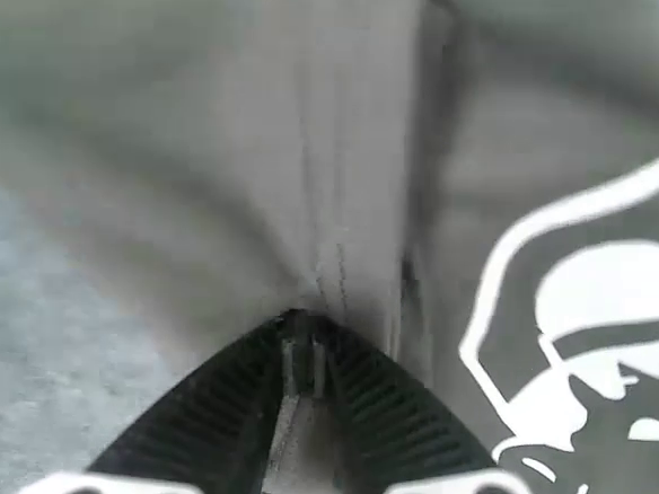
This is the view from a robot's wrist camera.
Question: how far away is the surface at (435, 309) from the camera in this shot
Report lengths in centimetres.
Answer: Approximately 13.0 centimetres

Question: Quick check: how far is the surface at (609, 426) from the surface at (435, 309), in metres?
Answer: Approximately 0.063 metres

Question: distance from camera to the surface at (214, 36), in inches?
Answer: Approximately 4.1 inches

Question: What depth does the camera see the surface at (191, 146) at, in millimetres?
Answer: Approximately 117 millimetres

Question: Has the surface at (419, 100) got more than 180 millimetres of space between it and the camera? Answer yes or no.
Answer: No

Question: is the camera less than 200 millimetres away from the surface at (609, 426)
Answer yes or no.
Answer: Yes

